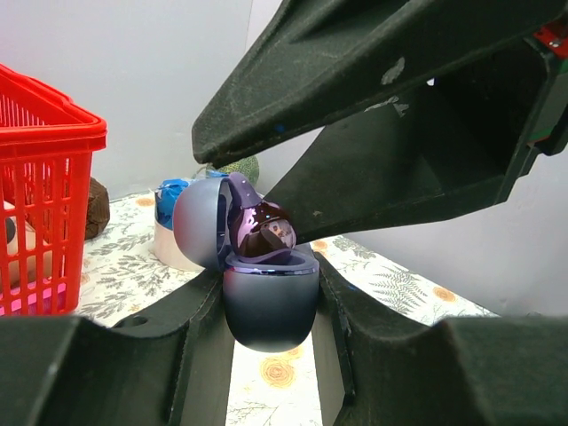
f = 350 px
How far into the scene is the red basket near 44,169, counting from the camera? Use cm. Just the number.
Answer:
31.2
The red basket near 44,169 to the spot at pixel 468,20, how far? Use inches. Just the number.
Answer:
13.8
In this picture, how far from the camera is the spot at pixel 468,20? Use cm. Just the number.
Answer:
6.3
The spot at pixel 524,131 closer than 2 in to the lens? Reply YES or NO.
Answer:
NO
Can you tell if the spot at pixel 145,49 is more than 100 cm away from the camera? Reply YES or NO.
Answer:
NO
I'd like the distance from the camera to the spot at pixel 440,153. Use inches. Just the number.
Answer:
4.5
